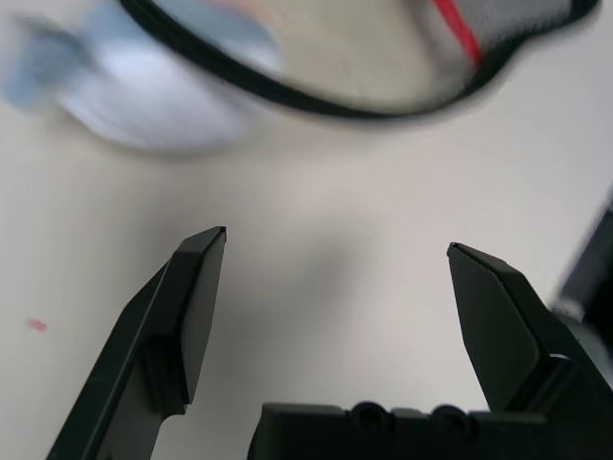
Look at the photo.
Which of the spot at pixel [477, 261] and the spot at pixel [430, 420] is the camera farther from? The spot at pixel [477, 261]
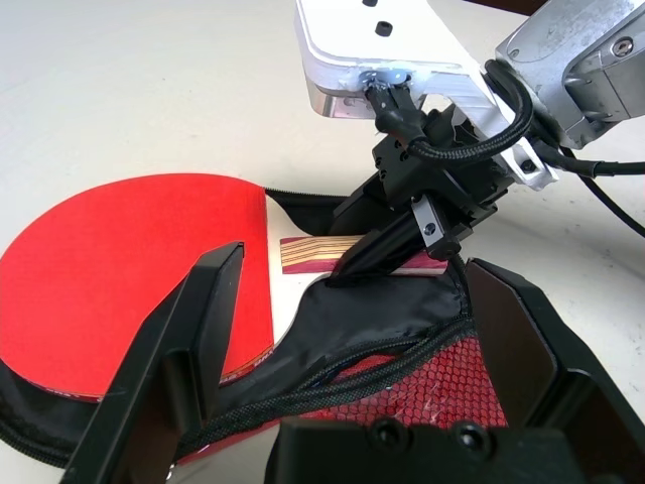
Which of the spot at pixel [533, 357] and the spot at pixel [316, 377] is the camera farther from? The spot at pixel [316, 377]
